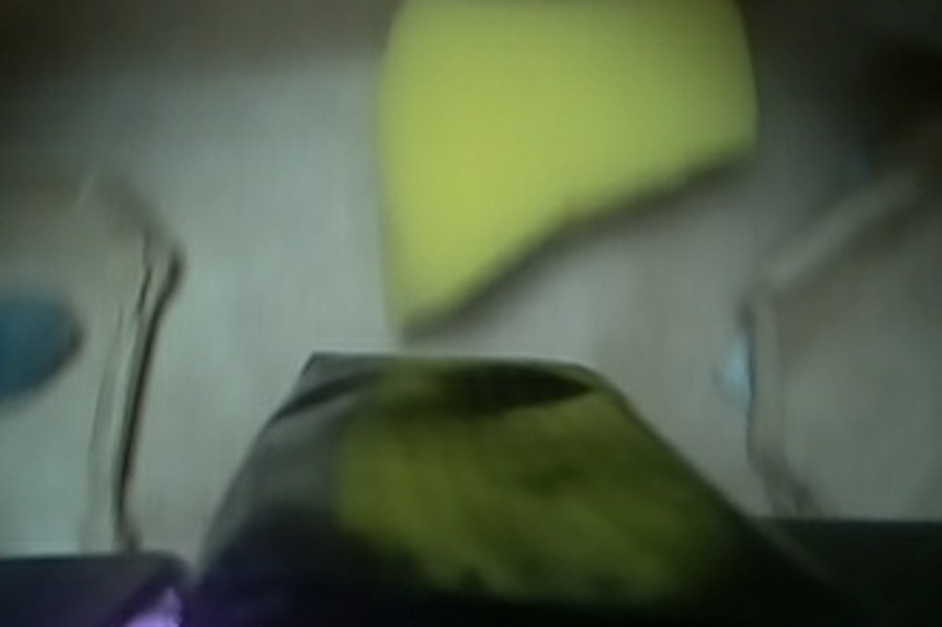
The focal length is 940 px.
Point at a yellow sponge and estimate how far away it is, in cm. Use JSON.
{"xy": [563, 117], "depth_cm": 12.5}
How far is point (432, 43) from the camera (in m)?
0.125
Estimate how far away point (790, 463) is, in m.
0.149
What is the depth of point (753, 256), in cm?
15.2
